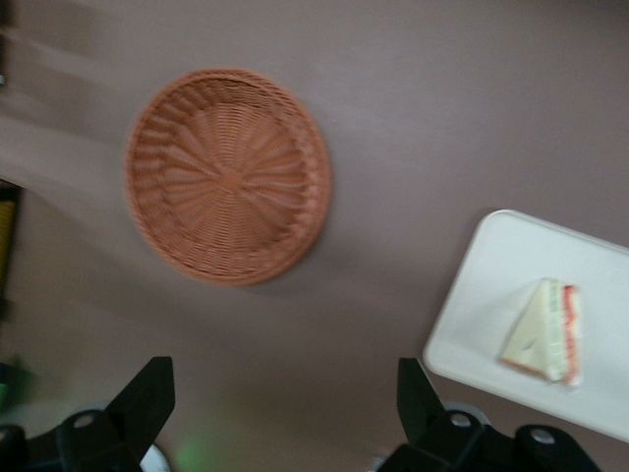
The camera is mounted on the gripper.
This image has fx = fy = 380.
the basket located at x=229, y=175 physical width (centimetres):
29
